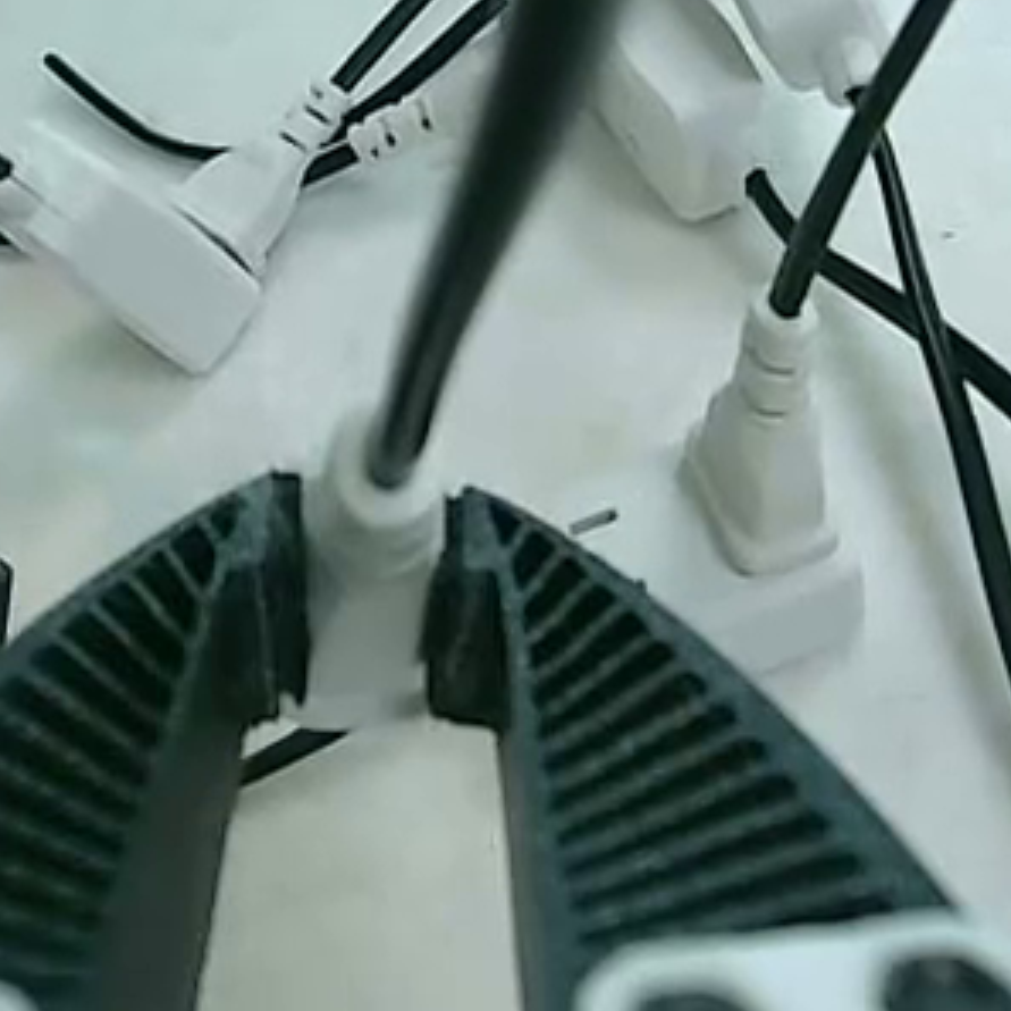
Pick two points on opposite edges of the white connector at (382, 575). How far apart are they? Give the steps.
Physical size ≈ 1.0 cm
Edge pixels: (310, 572), (430, 577)
Apparent size = √((430 - 310)² + (577 - 572)²) = 120 px
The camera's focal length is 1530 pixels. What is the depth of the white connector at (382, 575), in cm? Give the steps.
Depth = focal length · physical size / apparent size = 1530 · 1.0 / 120 = 12.8 cm
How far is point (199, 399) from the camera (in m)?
0.28
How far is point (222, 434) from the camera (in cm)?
26.8
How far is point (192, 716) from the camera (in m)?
0.11
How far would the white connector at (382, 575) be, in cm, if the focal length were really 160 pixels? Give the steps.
Depth = focal length · physical size / apparent size = 160 · 1.0 / 120 = 1.3 cm
